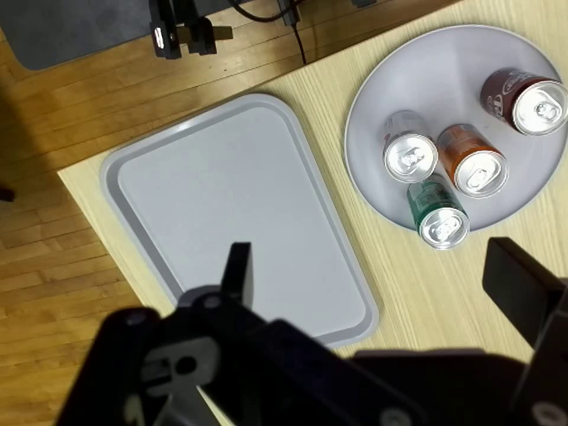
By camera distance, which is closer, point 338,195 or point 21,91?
point 338,195

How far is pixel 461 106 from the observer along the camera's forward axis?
523 millimetres

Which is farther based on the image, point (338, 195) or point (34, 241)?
point (34, 241)

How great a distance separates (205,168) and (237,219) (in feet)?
0.287

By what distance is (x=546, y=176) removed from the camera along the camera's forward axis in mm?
541

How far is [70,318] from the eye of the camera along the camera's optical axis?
176.0 centimetres

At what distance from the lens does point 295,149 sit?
57.3 cm

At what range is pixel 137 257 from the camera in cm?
68.7

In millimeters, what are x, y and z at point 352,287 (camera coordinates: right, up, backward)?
(104, -114, -657)

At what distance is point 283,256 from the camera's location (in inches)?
25.53

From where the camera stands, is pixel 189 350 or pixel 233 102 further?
pixel 233 102

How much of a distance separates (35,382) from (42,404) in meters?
0.134

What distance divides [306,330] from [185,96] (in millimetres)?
874

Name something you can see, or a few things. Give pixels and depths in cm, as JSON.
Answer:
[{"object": "gray tray", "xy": [248, 219], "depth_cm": 62.9}, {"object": "plate", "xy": [444, 65], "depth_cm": 50.5}]

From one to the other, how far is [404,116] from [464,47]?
102 millimetres

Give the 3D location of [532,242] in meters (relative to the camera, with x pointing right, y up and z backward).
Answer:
(0.342, -0.040, -0.592)

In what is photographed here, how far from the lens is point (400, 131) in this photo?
1.530 ft

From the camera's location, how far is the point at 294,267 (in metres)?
0.654
